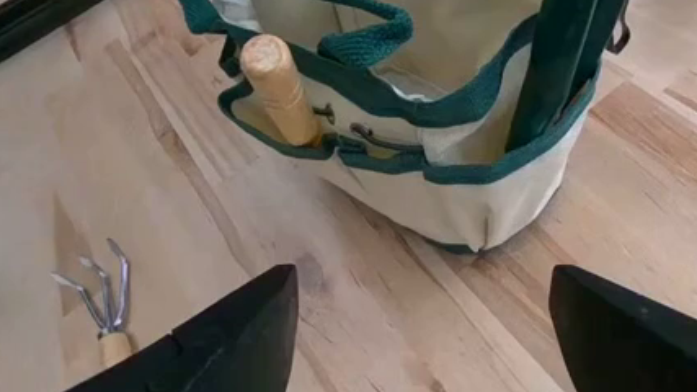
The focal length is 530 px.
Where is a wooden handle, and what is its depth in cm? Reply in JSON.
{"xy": [279, 85], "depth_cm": 20.0}
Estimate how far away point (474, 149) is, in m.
0.22
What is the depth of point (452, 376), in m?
0.27
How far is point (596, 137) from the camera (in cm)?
32.8
